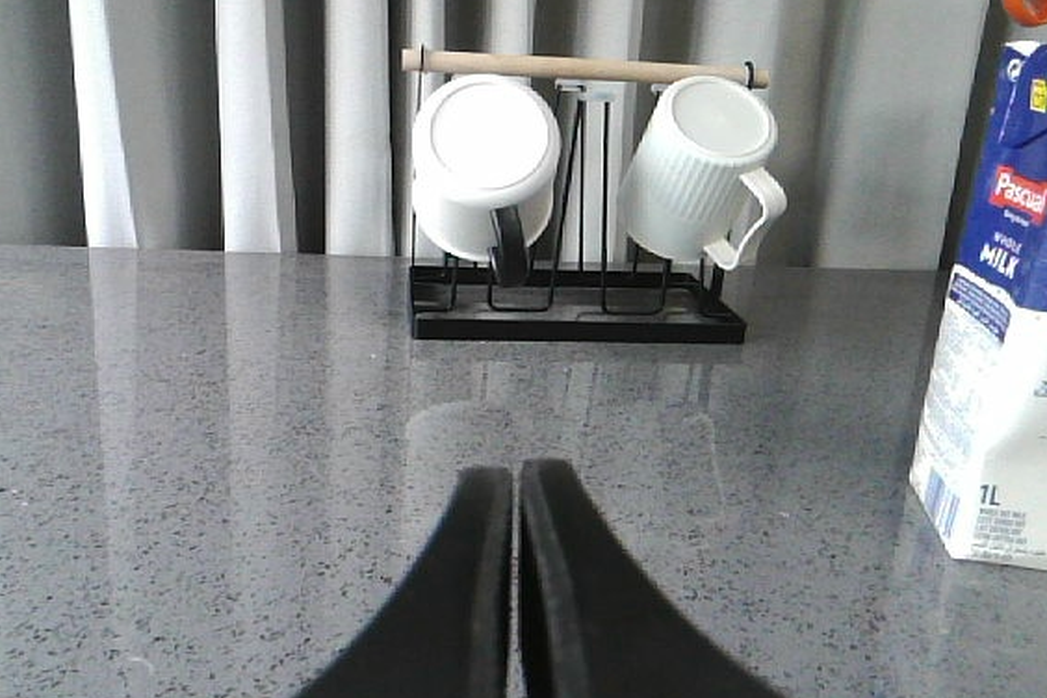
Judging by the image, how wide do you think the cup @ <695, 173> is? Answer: 10 cm
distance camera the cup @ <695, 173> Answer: 55 cm
